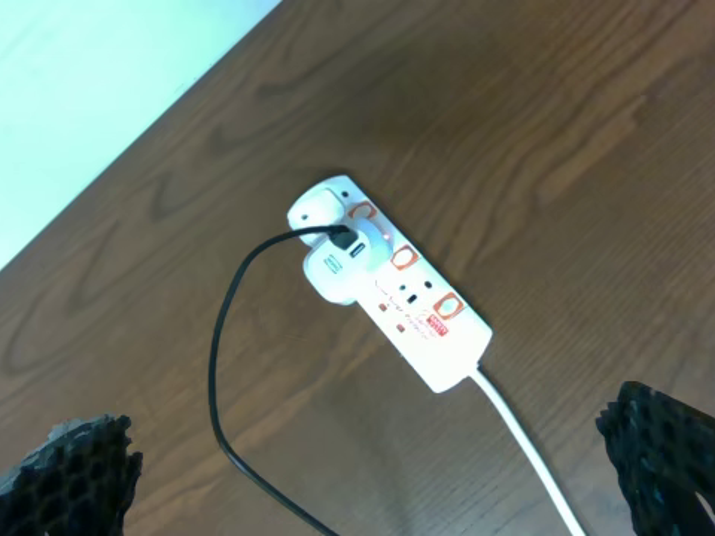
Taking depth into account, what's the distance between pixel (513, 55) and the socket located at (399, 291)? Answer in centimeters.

Approximately 24.3cm

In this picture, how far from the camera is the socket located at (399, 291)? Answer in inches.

Approximately 15.6in

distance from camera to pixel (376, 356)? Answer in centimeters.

Approximately 41.7cm

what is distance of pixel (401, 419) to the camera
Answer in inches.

Approximately 15.8in

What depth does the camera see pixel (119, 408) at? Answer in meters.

Approximately 0.472m

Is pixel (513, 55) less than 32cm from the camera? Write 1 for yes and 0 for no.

0

